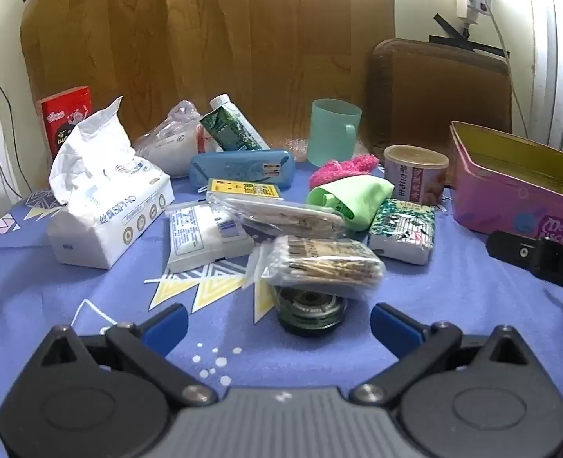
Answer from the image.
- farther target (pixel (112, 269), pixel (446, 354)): Pixel (112, 269).
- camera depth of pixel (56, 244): 24 cm.
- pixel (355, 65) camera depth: 47 cm.
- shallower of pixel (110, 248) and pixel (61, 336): Pixel (61, 336).
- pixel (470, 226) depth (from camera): 27 cm.
